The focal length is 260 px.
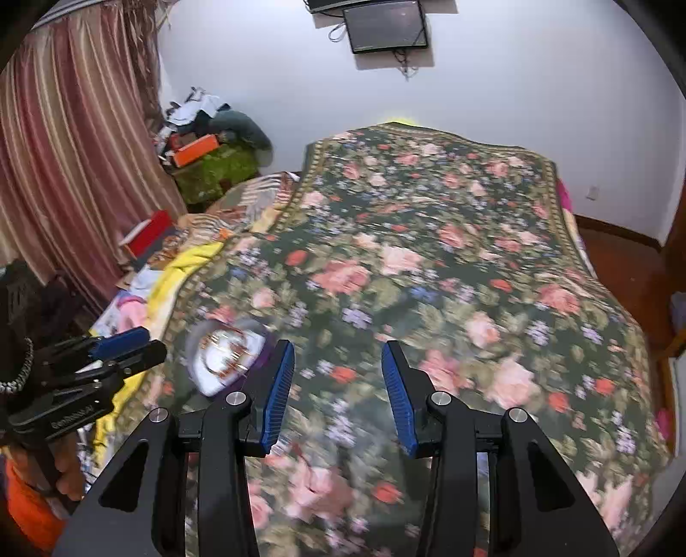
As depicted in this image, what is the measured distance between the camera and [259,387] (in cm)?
8.2

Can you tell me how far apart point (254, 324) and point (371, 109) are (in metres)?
1.418

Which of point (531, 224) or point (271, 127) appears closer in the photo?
point (531, 224)

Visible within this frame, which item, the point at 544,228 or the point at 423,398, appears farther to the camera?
the point at 544,228

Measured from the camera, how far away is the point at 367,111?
1241mm

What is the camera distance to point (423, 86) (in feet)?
3.368

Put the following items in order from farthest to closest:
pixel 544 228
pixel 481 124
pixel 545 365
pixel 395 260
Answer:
pixel 481 124
pixel 544 228
pixel 395 260
pixel 545 365

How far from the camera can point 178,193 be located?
5.041 ft

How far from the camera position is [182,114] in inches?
46.82

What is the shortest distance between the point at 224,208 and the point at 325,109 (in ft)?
2.755

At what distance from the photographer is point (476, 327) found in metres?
0.226

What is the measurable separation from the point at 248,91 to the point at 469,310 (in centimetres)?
180.7

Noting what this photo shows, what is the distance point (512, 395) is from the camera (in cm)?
16.1

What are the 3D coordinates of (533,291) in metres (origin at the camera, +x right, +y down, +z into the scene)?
(0.225, 0.009, 0.238)

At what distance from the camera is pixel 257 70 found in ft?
3.936

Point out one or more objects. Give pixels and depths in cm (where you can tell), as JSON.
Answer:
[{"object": "box", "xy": [227, 355], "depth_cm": 25.3}, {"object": "dark screen", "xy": [386, 25]}, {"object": "striped curtain", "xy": [64, 150]}]

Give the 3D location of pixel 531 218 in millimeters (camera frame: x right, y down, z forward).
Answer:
(474, -157, 496)

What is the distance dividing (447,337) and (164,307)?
0.447 meters
